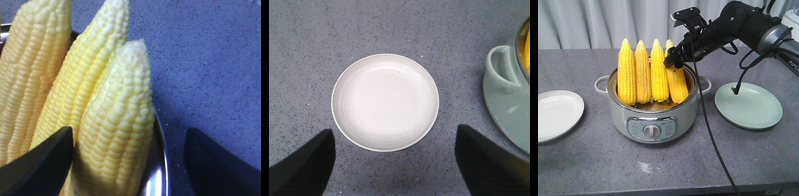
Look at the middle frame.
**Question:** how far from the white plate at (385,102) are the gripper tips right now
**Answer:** 10.3 in

